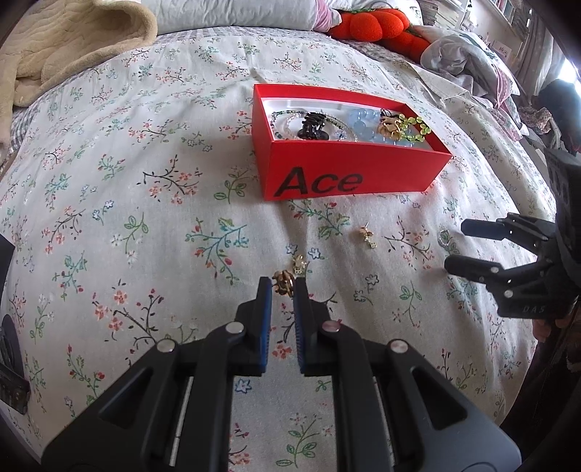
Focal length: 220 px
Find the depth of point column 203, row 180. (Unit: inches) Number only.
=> 7.0
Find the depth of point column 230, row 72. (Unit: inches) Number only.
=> 12.4
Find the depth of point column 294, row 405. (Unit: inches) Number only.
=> 3.9
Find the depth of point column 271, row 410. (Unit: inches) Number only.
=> 3.8
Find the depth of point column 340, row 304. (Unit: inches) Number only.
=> 5.6
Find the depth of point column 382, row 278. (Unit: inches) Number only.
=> 5.7
